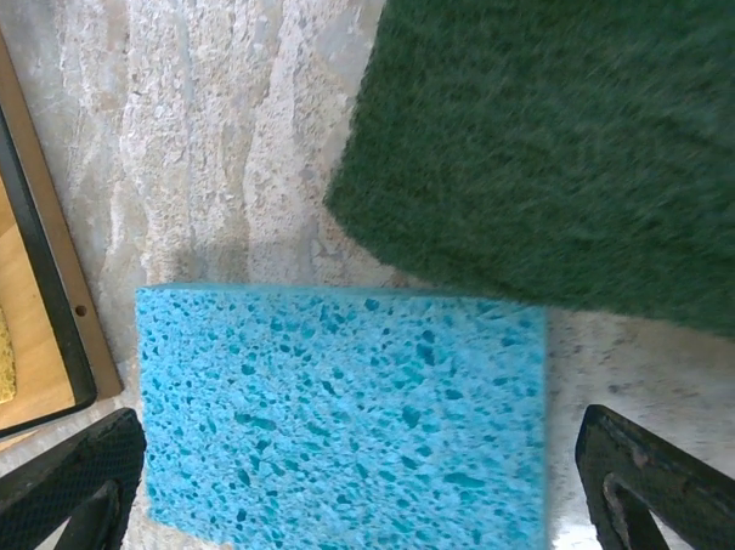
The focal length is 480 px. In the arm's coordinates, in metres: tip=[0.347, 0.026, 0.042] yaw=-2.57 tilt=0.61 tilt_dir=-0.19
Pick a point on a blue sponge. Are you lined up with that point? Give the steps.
Blue sponge: pixel (326, 419)
Going straight down, the gripper lands at: (396, 403)
Error right in the picture ≈ -0.019 m
Error up in the picture ≈ -0.007 m
Picture right, in the arm's axes = (cos(yaw), sin(yaw)) = (cos(-2.57), sin(-2.57)) = (-0.841, -0.541)
Picture up, in the arm's axes = (-sin(yaw), cos(yaw)) = (0.541, -0.841)
Move = error right × picture right + error up × picture up = -0.019 × (-0.841, -0.541) + (-0.007) × (0.541, -0.841) = (0.012, 0.016) m
New position = tip + move = (0.347, 0.026) + (0.012, 0.016) = (0.359, 0.042) m
Length of the move = √(0.012² + 0.016²) = 0.02000 m
Lined up (within 0.02 m)? 0.02000 ≥ 0.02, so no
